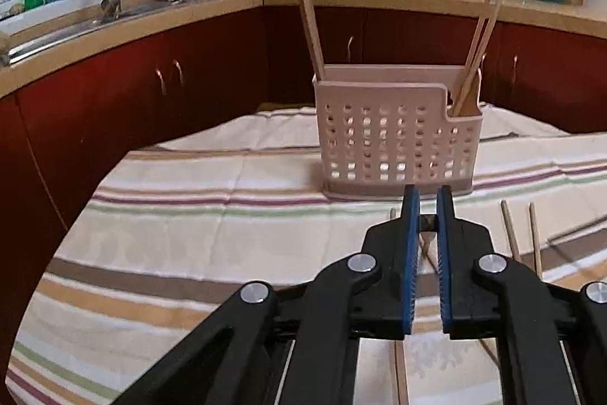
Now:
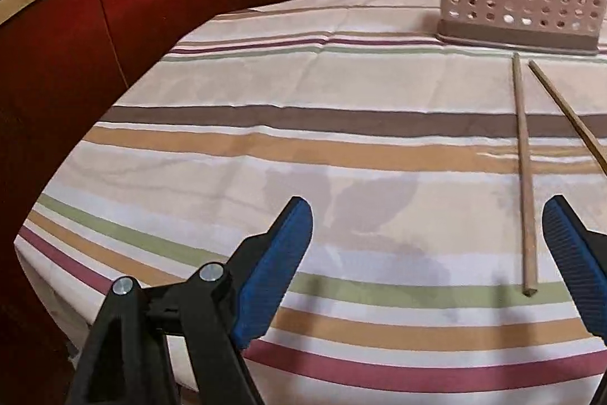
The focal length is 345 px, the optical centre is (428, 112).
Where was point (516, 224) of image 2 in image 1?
[392, 377]
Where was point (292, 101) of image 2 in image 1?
[208, 274]
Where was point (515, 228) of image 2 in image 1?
[391, 381]
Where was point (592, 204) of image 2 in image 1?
[454, 354]
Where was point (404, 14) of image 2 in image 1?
[295, 163]
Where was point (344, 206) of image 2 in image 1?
hidden
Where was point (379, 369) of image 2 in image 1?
out of view
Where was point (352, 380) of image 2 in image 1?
out of view
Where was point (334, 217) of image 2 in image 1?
hidden
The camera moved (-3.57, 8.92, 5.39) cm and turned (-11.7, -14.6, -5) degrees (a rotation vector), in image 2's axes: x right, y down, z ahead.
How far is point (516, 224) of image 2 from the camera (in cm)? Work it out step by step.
Match in image 1: (392, 377)
Lens distortion: too large to triangulate
Depth: about 18.1 cm
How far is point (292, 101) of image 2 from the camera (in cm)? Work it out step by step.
Match in image 1: (208, 274)
Lens distortion: too large to triangulate
Depth: about 27.4 cm
